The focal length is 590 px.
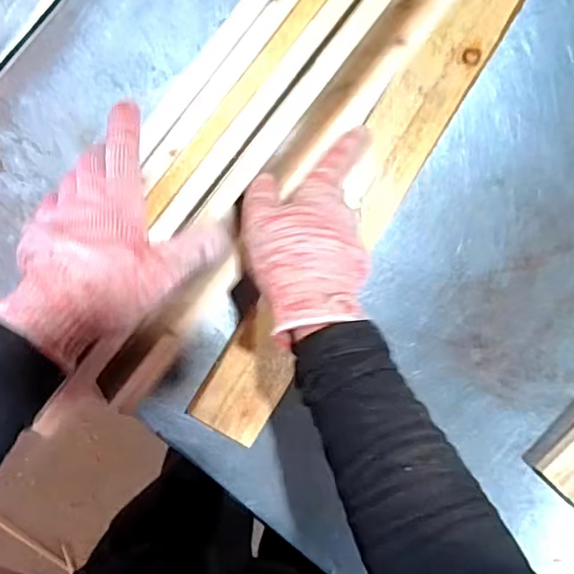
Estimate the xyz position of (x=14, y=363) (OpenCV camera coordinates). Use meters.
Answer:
(-0.152, 0.043, 0.315)

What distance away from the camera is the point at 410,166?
48.5 cm

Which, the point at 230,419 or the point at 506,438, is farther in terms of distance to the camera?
the point at 506,438

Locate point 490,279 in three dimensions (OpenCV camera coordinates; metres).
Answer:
(0.170, -0.006, 0.514)

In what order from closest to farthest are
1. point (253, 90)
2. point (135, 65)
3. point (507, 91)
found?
point (253, 90) → point (135, 65) → point (507, 91)

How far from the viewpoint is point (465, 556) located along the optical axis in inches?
12.20

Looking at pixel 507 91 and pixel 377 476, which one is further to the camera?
pixel 507 91

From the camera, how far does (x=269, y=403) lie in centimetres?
48.1

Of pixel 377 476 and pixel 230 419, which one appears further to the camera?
pixel 230 419

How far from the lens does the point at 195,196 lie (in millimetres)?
420

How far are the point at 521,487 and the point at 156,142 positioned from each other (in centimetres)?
42.0

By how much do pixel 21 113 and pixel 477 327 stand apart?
0.412 metres

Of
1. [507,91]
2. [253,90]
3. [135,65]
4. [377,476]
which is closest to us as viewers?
[377,476]

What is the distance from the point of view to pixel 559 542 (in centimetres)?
53.2

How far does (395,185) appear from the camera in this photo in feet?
1.590

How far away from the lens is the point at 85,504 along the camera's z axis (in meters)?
1.199

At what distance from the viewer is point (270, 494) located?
497 mm

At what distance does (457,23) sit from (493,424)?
13.03 inches

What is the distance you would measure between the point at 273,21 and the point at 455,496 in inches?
12.88

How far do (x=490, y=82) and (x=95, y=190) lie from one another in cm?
33.5

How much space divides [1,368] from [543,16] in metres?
0.492

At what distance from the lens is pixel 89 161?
384mm

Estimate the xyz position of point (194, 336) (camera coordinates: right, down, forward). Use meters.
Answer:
(-0.078, 0.041, 0.485)
